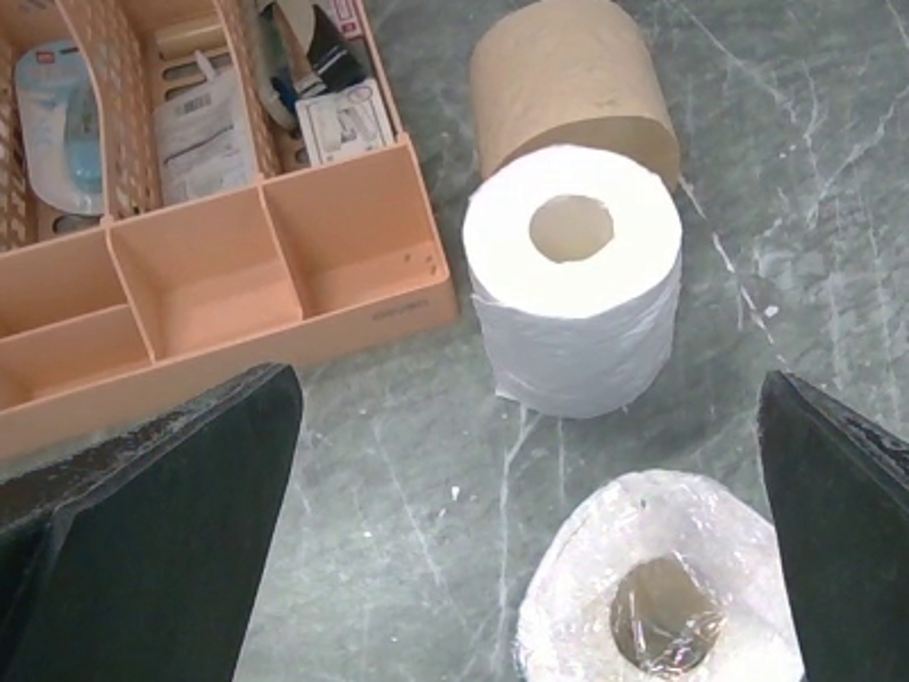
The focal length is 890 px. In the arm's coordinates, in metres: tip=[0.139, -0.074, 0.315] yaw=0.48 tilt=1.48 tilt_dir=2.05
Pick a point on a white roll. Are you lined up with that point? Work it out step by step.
White roll: pixel (569, 280)
Spot straight below the gripper: (592, 659)
Gap right in the picture ≈ -0.010 m
Gap up in the picture ≈ 0.167 m
Picture right, in the arm's axes = (cos(yaw), sin(yaw)) = (cos(0.48), sin(0.48)) = (0.887, 0.462)
Picture up, in the arm's axes = (-sin(yaw), cos(yaw)) = (-0.462, 0.887)
Move = gap right · picture right + gap up · picture up = -0.010 · (0.887, 0.462) + 0.167 · (-0.462, 0.887) = (-0.086, 0.144) m
New position = tip + move = (0.139, -0.074) + (-0.086, 0.144) = (0.053, 0.070) m
Length of the move = √((-0.086)² + 0.144²) = 0.168 m
Lined up (within 0.02 m)? 0.168 ≥ 0.02, so no
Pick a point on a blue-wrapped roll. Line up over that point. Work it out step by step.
Blue-wrapped roll: pixel (660, 653)
Spot straight below the gripper: (592, 659)
Gap right in the picture ≈ 0.024 m
Gap up in the picture ≈ 0.002 m
Picture right, in the arm's axes = (cos(yaw), sin(yaw)) = (cos(0.48), sin(0.48)) = (0.887, 0.462)
Picture up, in the arm's axes = (-sin(yaw), cos(yaw)) = (-0.462, 0.887)
Move = gap right · picture right + gap up · picture up = 0.024 · (0.887, 0.462) + 0.002 · (-0.462, 0.887) = (0.020, 0.013) m
New position = tip + move = (0.139, -0.074) + (0.020, 0.013) = (0.159, -0.061) m
Length of the move = √(0.020² + 0.013²) = 0.024 m
Lined up before the move (within 0.02 m)? 0.024 ≥ 0.02, so no
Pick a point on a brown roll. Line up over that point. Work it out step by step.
Brown roll: pixel (569, 82)
Spot straight below the gripper: (592, 659)
Gap right in the picture ≈ -0.010 m
Gap up in the picture ≈ 0.295 m
Picture right, in the arm's axes = (cos(yaw), sin(yaw)) = (cos(0.48), sin(0.48)) = (0.887, 0.462)
Picture up, in the arm's axes = (-sin(yaw), cos(yaw)) = (-0.462, 0.887)
Move = gap right · picture right + gap up · picture up = -0.010 · (0.887, 0.462) + 0.295 · (-0.462, 0.887) = (-0.145, 0.257) m
New position = tip + move = (0.139, -0.074) + (-0.145, 0.257) = (-0.006, 0.183) m
Length of the move = √((-0.145)² + 0.257²) = 0.295 m
Lined up before the move (within 0.02 m)? 0.295 ≥ 0.02, so no
